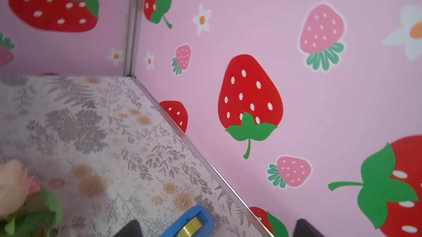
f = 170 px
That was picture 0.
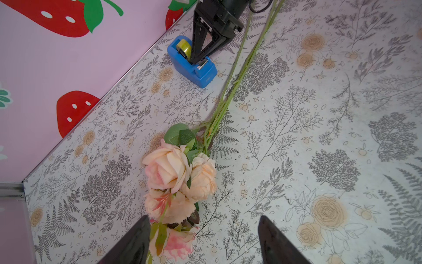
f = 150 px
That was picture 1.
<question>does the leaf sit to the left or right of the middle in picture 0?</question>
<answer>right</answer>
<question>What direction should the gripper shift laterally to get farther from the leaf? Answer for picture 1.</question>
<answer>right</answer>
